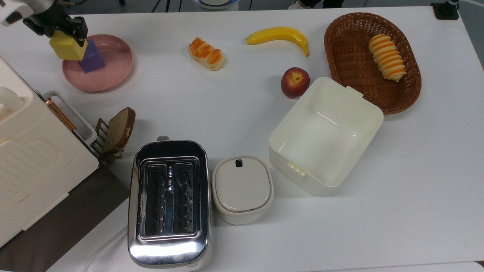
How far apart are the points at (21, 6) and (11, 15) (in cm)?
2.8
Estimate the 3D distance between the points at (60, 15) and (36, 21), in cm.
5.2
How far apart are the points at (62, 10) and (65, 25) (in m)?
0.037
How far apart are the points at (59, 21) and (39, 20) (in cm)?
4.9
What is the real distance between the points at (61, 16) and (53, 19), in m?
0.022
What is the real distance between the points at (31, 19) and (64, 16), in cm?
6.7
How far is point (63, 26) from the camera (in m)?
0.802
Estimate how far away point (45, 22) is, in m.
0.747
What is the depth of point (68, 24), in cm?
79.3
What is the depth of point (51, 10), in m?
0.729
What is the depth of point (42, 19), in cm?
73.5
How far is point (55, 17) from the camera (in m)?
0.749
